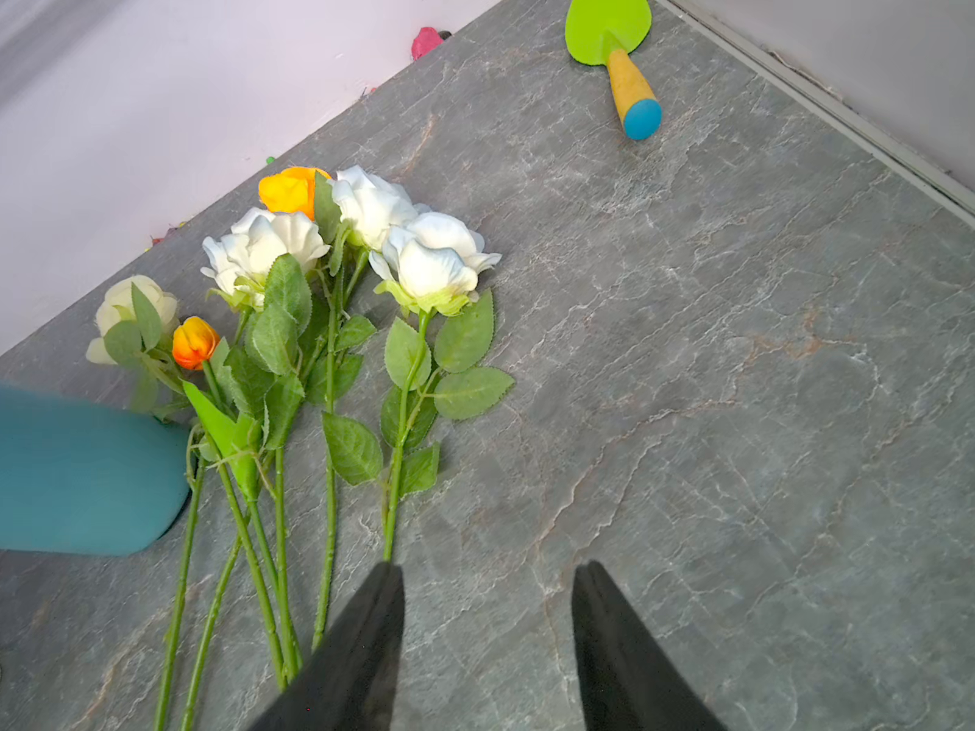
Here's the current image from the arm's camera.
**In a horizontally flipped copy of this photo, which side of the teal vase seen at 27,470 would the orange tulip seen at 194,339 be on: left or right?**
left

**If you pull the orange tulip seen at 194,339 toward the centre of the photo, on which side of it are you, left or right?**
right

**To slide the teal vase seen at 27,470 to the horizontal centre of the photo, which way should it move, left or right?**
right

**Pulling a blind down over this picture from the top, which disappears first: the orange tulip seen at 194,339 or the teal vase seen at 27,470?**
the orange tulip

